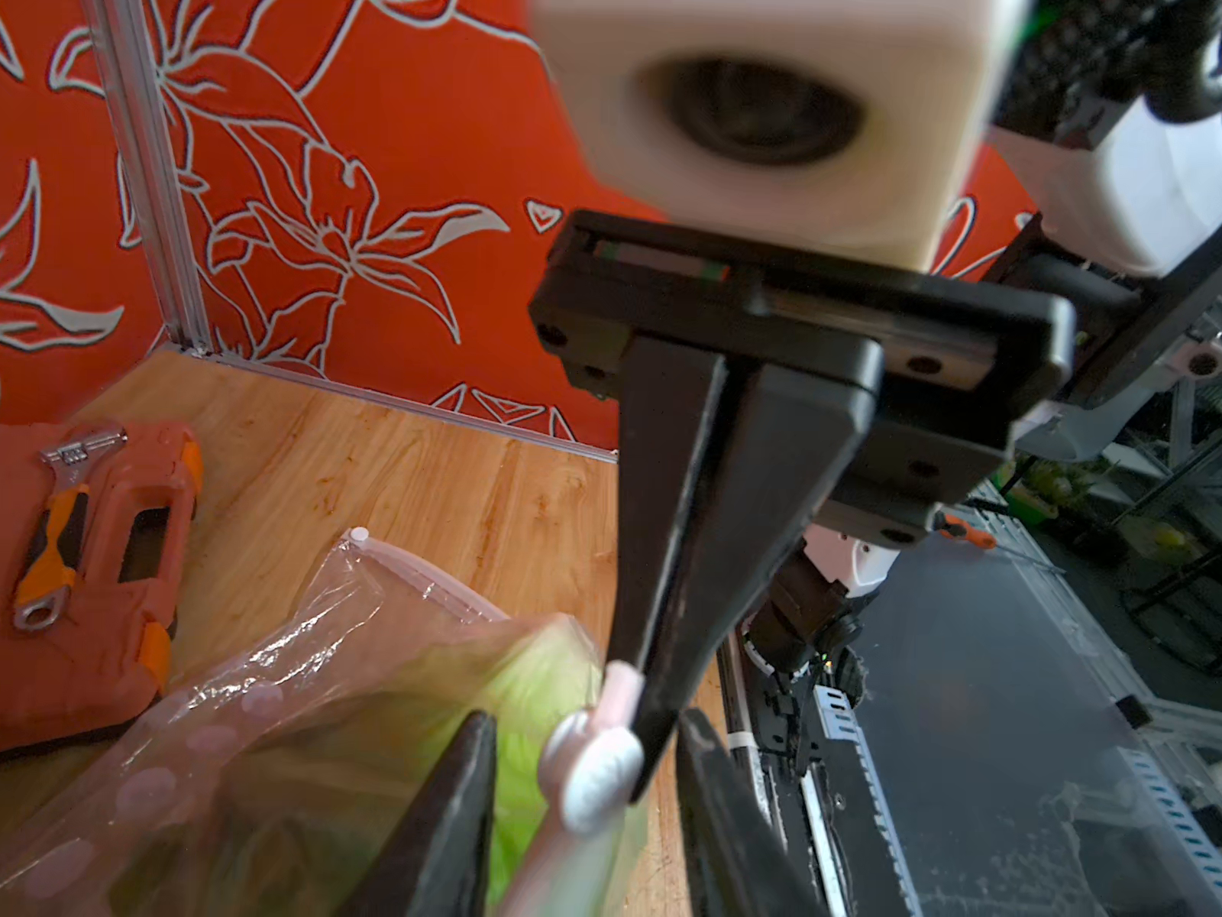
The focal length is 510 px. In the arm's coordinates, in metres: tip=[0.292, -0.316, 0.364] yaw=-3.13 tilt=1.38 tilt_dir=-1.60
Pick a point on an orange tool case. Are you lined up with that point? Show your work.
Orange tool case: pixel (79, 676)
Spot straight below the gripper: (584, 734)
Offset right in the picture ~ -0.269 m
Offset up in the picture ~ 0.131 m
Picture right, in the arm's axes = (cos(yaw), sin(yaw)) = (cos(-3.13), sin(-3.13)) = (-1.000, -0.012)
Picture up, in the arm's axes = (-sin(yaw), cos(yaw)) = (0.012, -1.000)
Move = offset right * picture right + offset up * picture up = -0.269 * (-1.000, -0.012) + 0.131 * (0.012, -1.000) = (0.271, -0.128) m
Target = tip + move = (0.292, -0.316) + (0.271, -0.128) = (0.563, -0.444) m
Distance to move = sqrt(0.271**2 + (-0.128)**2) = 0.300 m
Lined up (within 0.02 m)? 0.300 >= 0.02, so no
